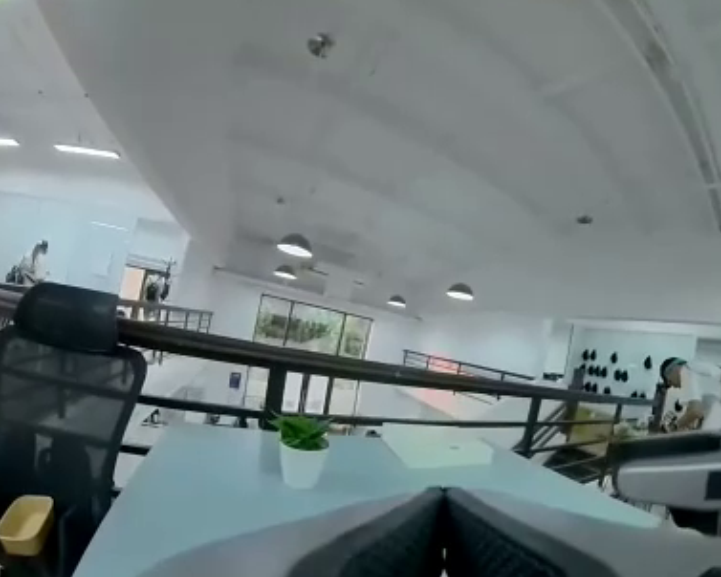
Operator: Point <467, 270> is how far from the camera?
Robot: 21.6 ft
Operator: Camera-wise, the plant at <301, 440> or point <461, 115>, which is closer?
Robot: the plant at <301, 440>
Operator: Which is further off, point <515, 251> or point <322, 258>?
Robot: point <322, 258>
Operator: Determine whether point <377, 224> is positioned farther from the camera than point <697, 312>.
Robot: yes
Operator: For this image, determine the depth of point <370, 262>.
Robot: 24.4 ft
